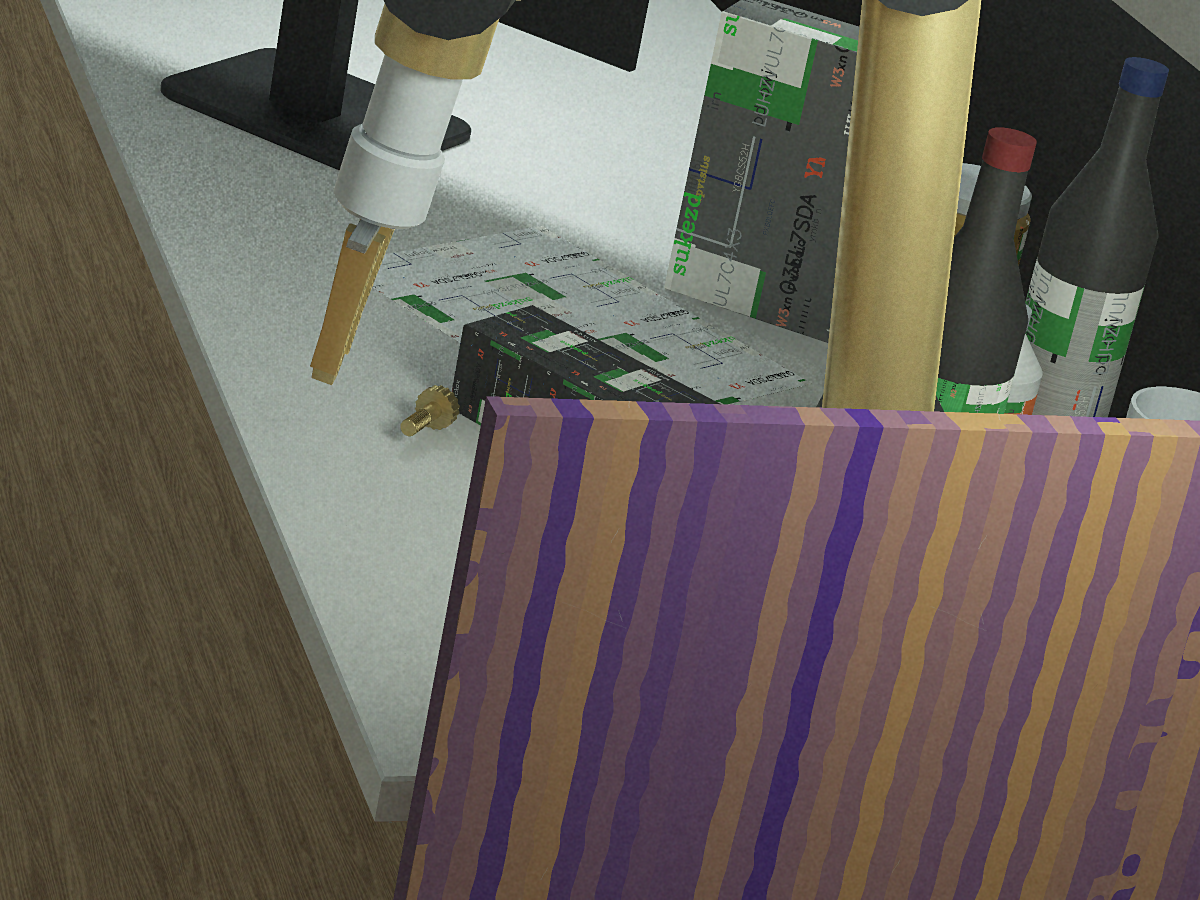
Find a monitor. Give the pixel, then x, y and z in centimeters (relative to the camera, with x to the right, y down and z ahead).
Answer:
(331, 101), at (-21.8, -28.3, 254.5)

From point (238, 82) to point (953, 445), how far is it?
3.803 ft

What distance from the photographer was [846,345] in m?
1.832

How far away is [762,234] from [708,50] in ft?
2.045

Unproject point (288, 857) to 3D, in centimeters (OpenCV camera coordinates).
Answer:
(-28.6, 37.4, 287.4)

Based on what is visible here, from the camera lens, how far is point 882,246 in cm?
179.5

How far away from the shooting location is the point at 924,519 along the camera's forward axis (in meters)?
1.596

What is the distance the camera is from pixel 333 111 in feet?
8.378

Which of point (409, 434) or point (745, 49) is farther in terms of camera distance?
point (745, 49)

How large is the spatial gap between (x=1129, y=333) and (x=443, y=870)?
0.769 m

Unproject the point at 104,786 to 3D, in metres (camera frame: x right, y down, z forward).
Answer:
(-0.463, 0.314, 2.924)

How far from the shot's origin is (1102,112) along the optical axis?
2.804 metres

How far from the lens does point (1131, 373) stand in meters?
2.743

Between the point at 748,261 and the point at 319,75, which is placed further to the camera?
the point at 319,75

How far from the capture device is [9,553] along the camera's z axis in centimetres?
328.2

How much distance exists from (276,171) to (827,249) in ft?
1.472

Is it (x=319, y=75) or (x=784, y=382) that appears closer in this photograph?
(x=784, y=382)

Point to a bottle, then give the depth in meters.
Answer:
[1097,257], 2.118 meters

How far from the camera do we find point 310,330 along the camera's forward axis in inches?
86.67
